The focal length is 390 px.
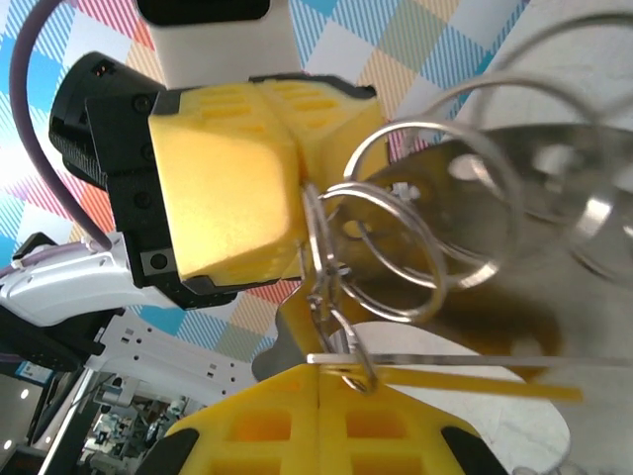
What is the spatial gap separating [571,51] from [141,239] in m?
0.51

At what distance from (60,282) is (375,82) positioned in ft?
1.83

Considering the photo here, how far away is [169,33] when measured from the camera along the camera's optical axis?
13.5 cm

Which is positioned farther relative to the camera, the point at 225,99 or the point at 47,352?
the point at 47,352

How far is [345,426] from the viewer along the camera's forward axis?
0.07 m

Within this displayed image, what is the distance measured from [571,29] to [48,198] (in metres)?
0.85

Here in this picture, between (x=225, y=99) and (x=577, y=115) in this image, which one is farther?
(x=577, y=115)

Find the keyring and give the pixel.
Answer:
(396,233)

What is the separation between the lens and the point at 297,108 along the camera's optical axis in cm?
8.3

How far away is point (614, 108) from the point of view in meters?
0.35

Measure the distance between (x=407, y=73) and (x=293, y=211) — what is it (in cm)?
67.9

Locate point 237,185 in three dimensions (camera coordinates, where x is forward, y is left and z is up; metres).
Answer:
(0.066, 0.012, 0.009)

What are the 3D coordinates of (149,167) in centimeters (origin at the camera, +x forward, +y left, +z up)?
(12.8, 5.4, 2.4)

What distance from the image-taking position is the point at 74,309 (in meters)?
0.33

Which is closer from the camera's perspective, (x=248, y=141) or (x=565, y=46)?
(x=248, y=141)

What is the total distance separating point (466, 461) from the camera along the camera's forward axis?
0.05 m

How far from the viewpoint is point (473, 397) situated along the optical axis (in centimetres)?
35.8

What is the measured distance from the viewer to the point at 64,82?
0.18m
